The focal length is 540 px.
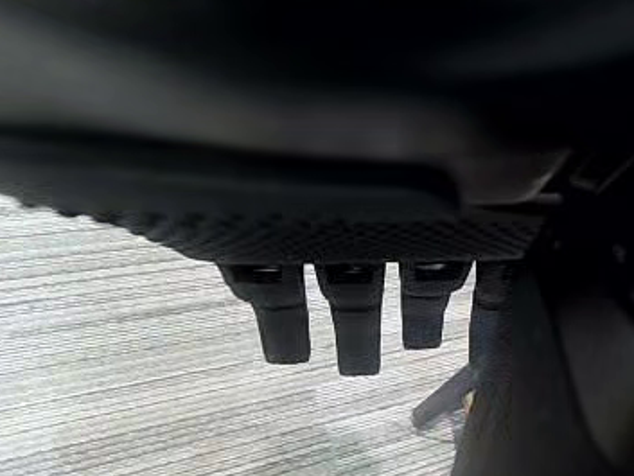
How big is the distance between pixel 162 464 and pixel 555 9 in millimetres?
621

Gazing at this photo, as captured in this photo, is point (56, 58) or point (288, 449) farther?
point (288, 449)

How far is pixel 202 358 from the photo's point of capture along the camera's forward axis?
0.628 m

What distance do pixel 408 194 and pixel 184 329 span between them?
604 millimetres

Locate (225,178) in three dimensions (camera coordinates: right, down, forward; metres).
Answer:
(-0.011, -0.007, 0.071)

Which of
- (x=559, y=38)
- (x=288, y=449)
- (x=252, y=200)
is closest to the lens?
(x=559, y=38)

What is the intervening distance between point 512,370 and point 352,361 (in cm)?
13.9

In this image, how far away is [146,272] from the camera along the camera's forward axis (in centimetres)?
66.3

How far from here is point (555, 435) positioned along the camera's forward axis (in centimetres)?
5.4

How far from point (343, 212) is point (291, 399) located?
1.881 feet

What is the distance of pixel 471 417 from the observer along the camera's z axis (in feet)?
0.248

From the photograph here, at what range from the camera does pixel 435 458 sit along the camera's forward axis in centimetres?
60.9

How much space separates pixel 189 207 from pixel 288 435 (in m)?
0.569

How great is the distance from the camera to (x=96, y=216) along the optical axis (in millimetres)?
82

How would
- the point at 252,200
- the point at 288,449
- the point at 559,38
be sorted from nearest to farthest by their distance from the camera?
the point at 559,38, the point at 252,200, the point at 288,449

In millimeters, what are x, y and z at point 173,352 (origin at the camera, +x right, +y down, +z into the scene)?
(-155, 129, 630)

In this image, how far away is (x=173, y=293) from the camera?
65.5cm

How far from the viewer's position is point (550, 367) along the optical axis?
5.6 centimetres

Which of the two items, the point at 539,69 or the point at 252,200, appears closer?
the point at 539,69

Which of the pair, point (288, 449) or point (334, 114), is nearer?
point (334, 114)

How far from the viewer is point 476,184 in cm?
6.3

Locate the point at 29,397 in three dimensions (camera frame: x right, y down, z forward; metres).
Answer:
(-0.287, 0.167, 0.605)
